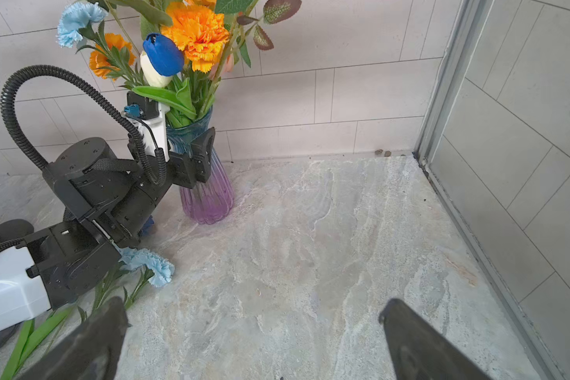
### How would you describe where the light blue carnation seen at (78, 22) is, relative to the fingers, on all three gripper axes? Reply in plain English.
For the tool tip to get to the light blue carnation seen at (78, 22), move it 187 millimetres left, 81 millimetres up and 238 millimetres forward.

### How would you describe where the dark blue bud seen at (163, 52) is, relative to the fingers, on all three gripper axes? Reply in plain English.
For the tool tip to get to the dark blue bud seen at (163, 52), move it 103 millimetres left, 53 millimetres up and 241 millimetres forward.

### How would you describe where the white bud seen at (151, 73) is, relative to the fingers, on all three gripper axes? Reply in plain English.
For the tool tip to get to the white bud seen at (151, 73), move it 123 millimetres left, 31 millimetres up and 250 millimetres forward.

### How would you describe where the orange bloom is, relative to the fingers, on all three gripper axes? Reply in plain English.
For the tool tip to get to the orange bloom, move it 68 millimetres left, 71 millimetres up and 267 millimetres forward.

### is the loose carnation seen at (149, 266) more right than the gripper fingers
no

### Is the gap between the fingertips and the vase smaller than 300 millimetres?
no

### fingertips to the loose carnation seen at (149, 266), forward component along the approach axis only? Reply in plain English.
Along where the gripper points, the separation between its tips and the loose carnation seen at (149, 266) is 247 millimetres.

